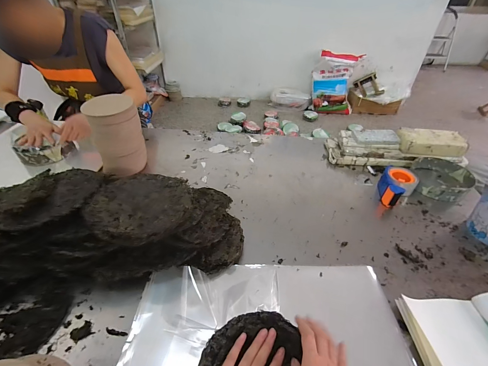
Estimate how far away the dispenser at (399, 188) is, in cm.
77.4
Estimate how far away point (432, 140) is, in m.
0.846
